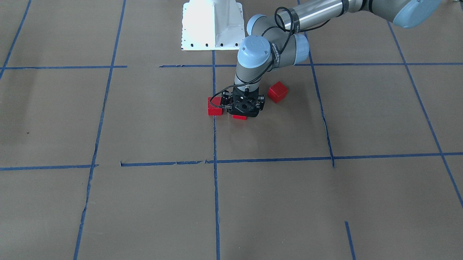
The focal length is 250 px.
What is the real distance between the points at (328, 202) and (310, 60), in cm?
56.8
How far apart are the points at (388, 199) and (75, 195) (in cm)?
99.4
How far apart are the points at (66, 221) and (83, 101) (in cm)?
41.6
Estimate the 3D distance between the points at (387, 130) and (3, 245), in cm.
127.3
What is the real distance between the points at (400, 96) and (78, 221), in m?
1.21
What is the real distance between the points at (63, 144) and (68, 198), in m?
0.18
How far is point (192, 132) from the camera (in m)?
0.88
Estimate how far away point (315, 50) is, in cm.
105.7
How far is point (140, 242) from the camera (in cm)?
72.5
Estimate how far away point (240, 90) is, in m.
0.72
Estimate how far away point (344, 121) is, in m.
0.92
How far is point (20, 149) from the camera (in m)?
0.82
